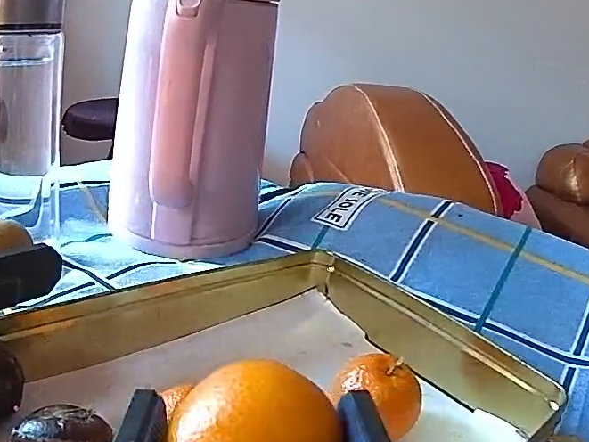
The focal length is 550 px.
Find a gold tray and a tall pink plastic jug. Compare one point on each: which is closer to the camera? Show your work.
Gold tray: pixel (69, 336), depth ≈ 27.7 cm
Tall pink plastic jug: pixel (193, 102), depth ≈ 35.5 cm
Comparison: 27.7 < 35.5
Closer to the camera: gold tray
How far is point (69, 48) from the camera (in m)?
2.36
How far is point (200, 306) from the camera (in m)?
0.33
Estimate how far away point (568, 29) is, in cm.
218.7
